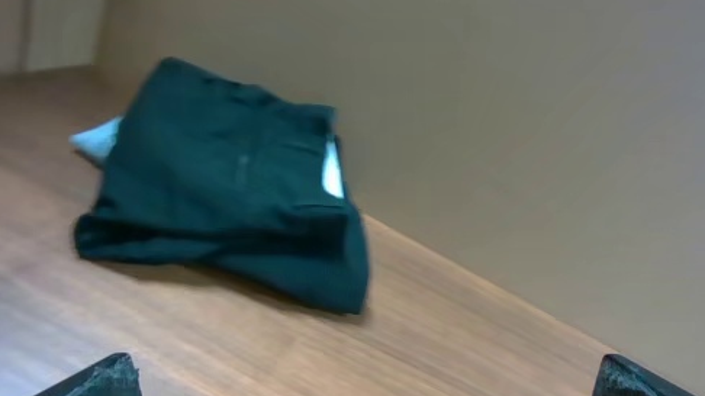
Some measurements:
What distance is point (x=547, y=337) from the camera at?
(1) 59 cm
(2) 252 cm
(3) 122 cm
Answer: 1
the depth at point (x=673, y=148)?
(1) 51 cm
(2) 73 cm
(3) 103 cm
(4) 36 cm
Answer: 1
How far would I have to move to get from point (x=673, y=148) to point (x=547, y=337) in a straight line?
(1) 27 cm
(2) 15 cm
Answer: 1
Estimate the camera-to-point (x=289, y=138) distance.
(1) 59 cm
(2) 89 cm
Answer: 1
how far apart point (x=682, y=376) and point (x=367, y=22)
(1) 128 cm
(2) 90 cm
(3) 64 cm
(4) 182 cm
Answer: 3
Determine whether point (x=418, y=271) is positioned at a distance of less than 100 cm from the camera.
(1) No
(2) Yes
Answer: 2
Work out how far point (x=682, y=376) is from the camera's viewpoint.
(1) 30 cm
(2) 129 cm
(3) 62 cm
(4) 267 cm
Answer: 3
